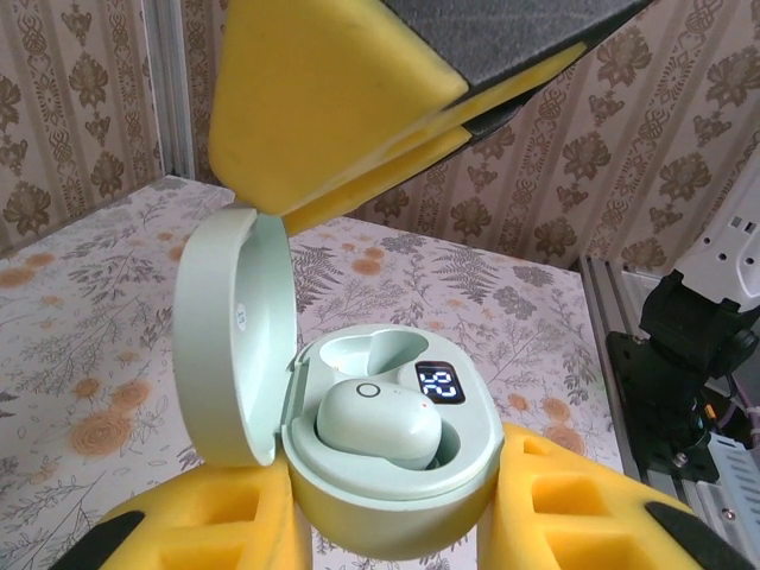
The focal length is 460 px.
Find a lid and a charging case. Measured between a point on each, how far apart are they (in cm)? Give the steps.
Lid: pixel (215, 379), depth ≈ 6.3 cm
Charging case: pixel (276, 398), depth ≈ 8.7 cm
Difference across the image ≈ 0.9 cm
Depth difference = 8.7 - 6.3 = 2.4 cm
Distance = √(difference across the image² + depth difference²) = √(0.9² + 2.4²) = 2.6 cm
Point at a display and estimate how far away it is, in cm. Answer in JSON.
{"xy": [439, 382], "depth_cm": 9.2}
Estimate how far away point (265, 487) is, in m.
0.067
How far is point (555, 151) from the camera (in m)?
0.687
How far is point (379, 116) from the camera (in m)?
0.061
